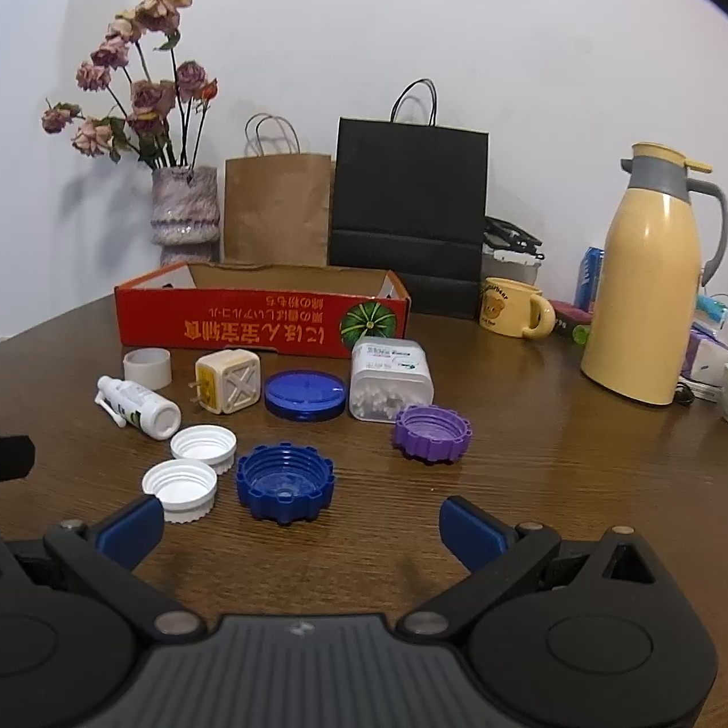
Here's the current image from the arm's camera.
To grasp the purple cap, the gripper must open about 5.2 centimetres.
